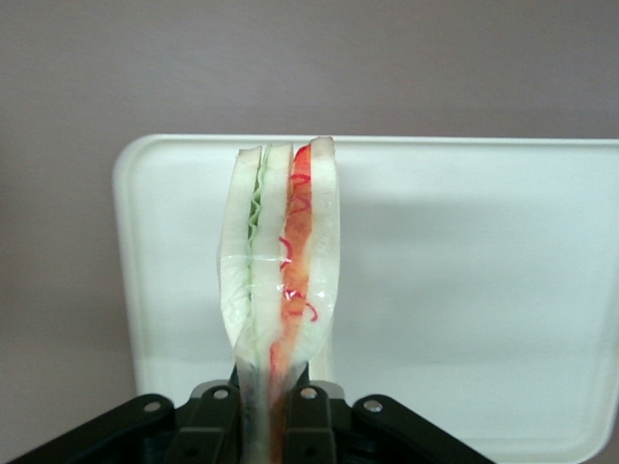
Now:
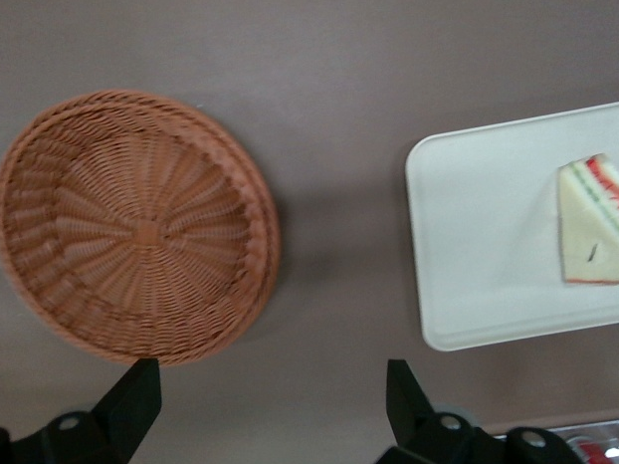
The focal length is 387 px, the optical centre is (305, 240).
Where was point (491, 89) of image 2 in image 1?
[274, 85]
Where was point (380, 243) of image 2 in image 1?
[95, 292]
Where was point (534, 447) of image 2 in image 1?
on the gripper
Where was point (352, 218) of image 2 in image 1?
[51, 247]
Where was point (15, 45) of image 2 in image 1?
out of view
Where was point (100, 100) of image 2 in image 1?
out of view
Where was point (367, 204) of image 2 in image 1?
[75, 230]
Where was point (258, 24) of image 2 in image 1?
out of view
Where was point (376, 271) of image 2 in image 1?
[89, 333]
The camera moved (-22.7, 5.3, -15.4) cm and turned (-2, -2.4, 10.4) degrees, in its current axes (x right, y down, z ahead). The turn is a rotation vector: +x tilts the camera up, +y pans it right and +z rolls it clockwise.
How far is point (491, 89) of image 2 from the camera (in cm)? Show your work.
Match in image 1: (274, 85)
Lens distortion: small
Corrected for the turn = (274, 85) rotated by (2, 2.4, -10.4) degrees = (261, 77)
Disparity in x = 261 - 491 = -230 px
Pixels from centre = 261 - 305 = -44 px
Depth = (focal length * move right - pixels from centre * move ahead) / disparity = (387 * (-22.7) - (-44) * (-15.4)) / (-230) = (-8784.9 - 677.6) / (-230) = -9462.5 / (-230) = 41.1 cm
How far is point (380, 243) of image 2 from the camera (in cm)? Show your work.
Match in image 1: (95, 292)
Lens distortion: small
Corrected for the turn = (95, 292) rotated by (2, 2.4, -10.4) degrees = (128, 312)
Disparity in x = 128 - 380 = -252 px
Pixels from centre = 128 - 305 = -177 px
Depth = (focal length * move right - pixels from centre * move ahead) / disparity = (387 * (-22.7) - (-177) * (-15.4)) / (-252) = (-8784.9 - 2725.8) / (-252) = -11510.7 / (-252) = 45.7 cm
